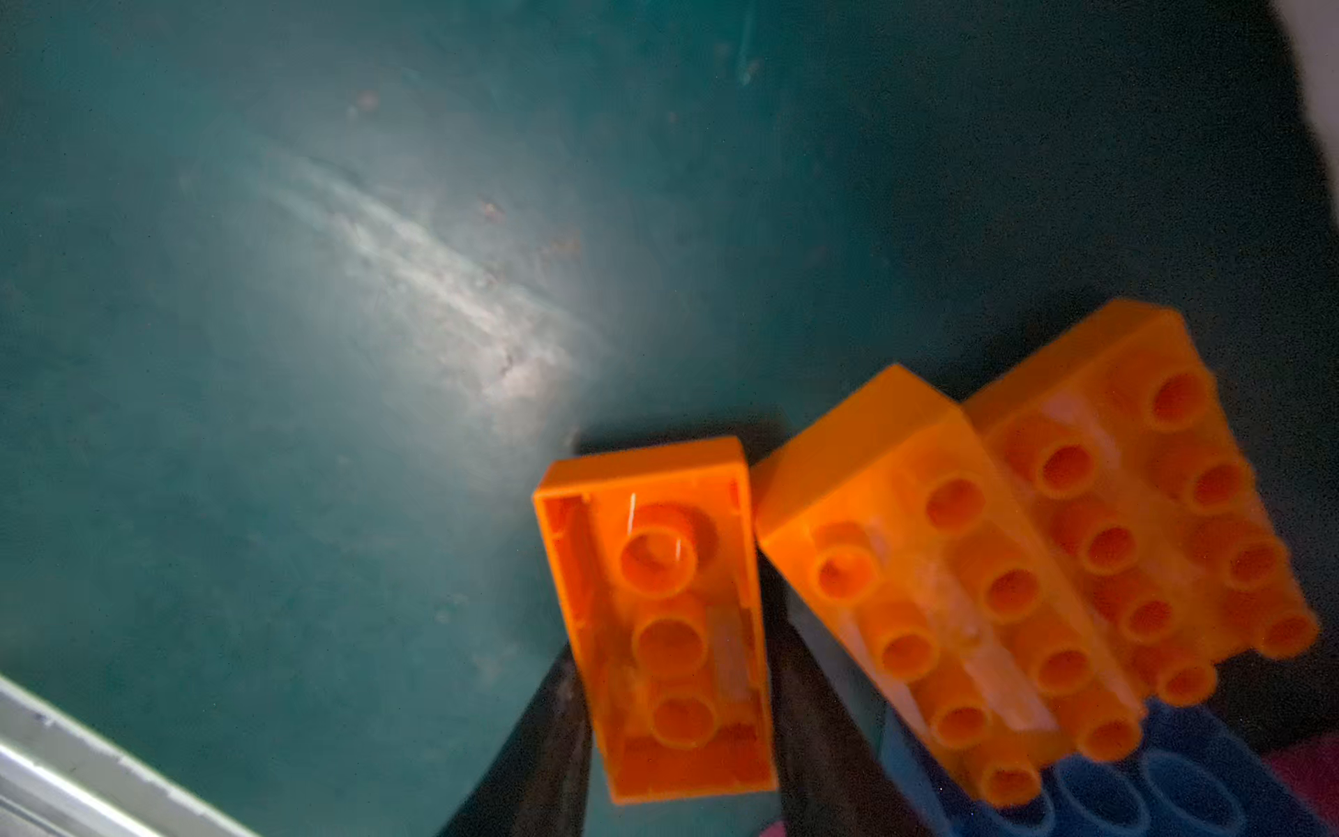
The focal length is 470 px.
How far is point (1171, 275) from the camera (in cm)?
7.4
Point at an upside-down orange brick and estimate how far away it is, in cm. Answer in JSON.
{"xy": [674, 615], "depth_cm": 7.4}
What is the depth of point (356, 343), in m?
0.078
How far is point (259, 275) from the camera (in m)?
0.075
